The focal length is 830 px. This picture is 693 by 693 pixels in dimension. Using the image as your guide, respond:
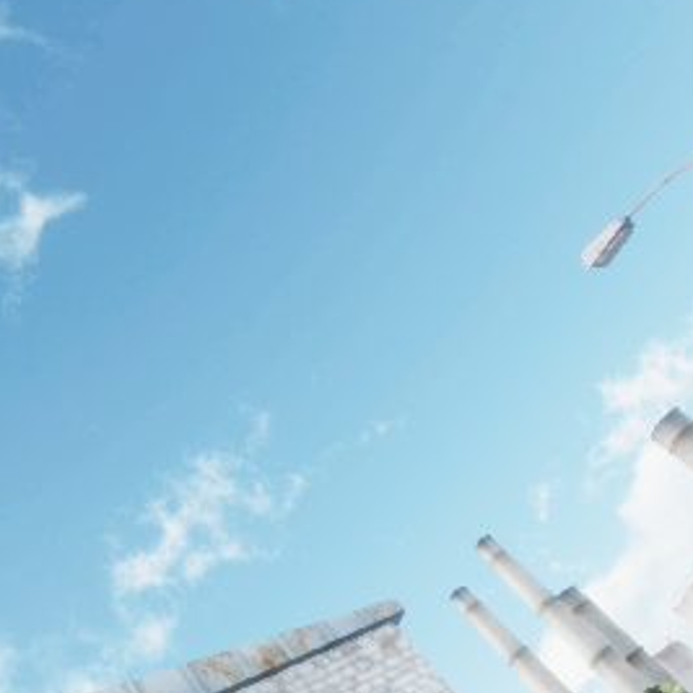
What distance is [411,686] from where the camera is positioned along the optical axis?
1685 centimetres

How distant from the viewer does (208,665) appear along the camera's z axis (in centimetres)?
1569

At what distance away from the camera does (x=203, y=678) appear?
1540 cm

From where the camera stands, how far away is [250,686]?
1585 cm

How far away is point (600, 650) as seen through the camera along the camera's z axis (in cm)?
6581

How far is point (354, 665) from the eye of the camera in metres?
17.0

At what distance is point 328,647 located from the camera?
17058 mm

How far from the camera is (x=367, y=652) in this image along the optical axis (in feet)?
56.9

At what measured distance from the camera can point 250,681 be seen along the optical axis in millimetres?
15775
